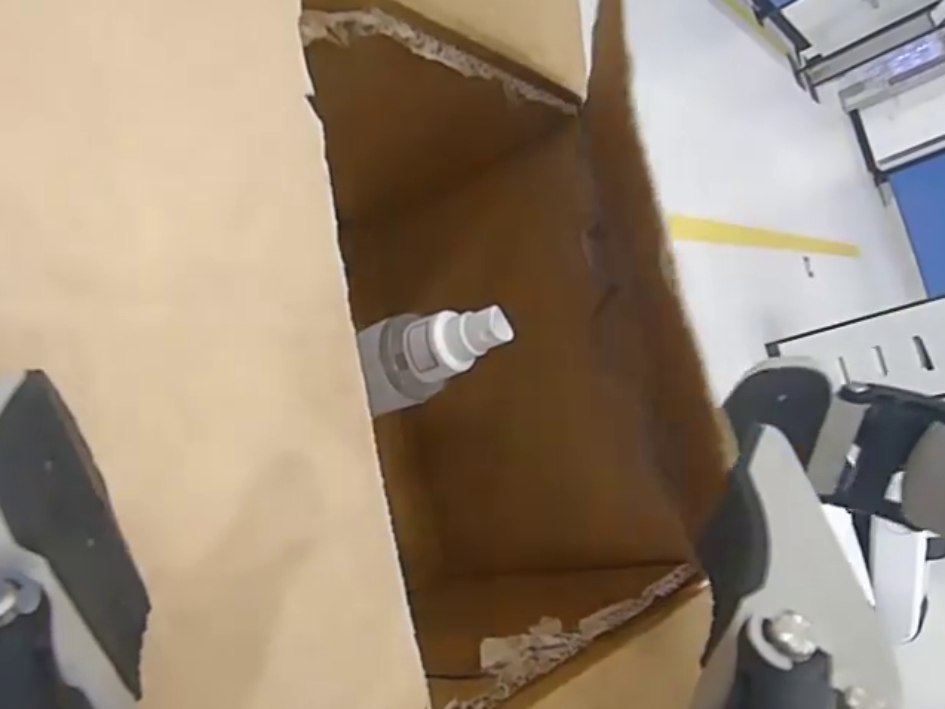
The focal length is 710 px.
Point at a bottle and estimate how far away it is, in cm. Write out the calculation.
Location: (436, 347)
Endpoints: (423, 314), (446, 383)
Apparent size = sqrt((446 - 423)^2 + (383 - 314)^2) = 73 px
Physical size: about 2.9 cm
Depth = focal length * physical size / apparent size = 710 * 2.9 / 73 = 28.2 cm
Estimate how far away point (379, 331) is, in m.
0.29
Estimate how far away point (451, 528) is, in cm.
41.5
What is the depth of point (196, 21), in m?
0.18
